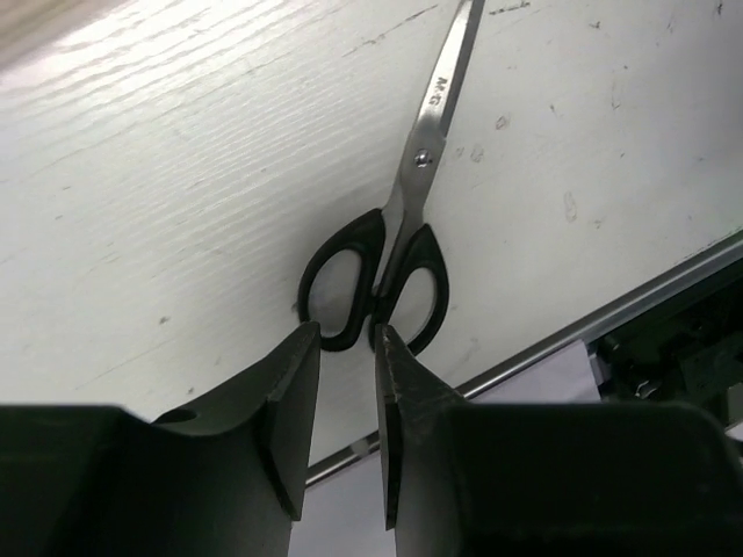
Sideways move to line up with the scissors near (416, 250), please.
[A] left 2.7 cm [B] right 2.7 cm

B

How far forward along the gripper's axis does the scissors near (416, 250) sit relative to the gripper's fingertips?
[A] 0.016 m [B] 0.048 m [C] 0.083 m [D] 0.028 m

B

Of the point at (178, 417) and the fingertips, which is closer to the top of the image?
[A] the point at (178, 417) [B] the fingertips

B

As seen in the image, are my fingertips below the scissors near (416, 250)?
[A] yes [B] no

A

